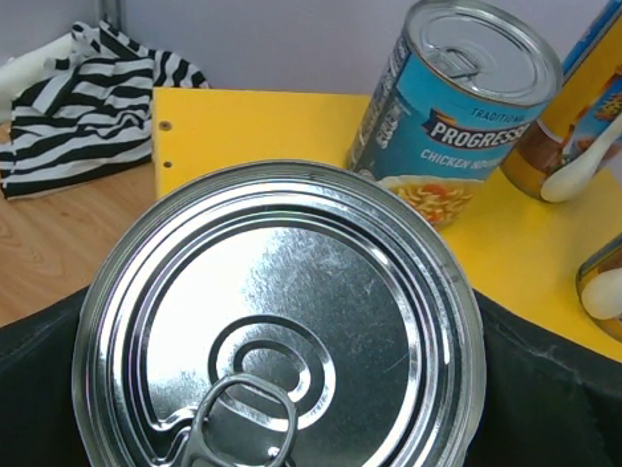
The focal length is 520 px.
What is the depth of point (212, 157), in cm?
32.2
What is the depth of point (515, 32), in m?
0.277
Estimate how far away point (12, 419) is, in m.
0.085
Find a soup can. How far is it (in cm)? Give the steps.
Pixel: (470, 76)
Edges: (387, 62), (510, 145)
Size in the image = √((510 - 387)² + (145 - 62)²) = 148 px
Physical size ≈ 7.6 cm
Distance from the camera = focal length × physical size / size in the image = 520 × 7.6 / 148 = 26.7 cm
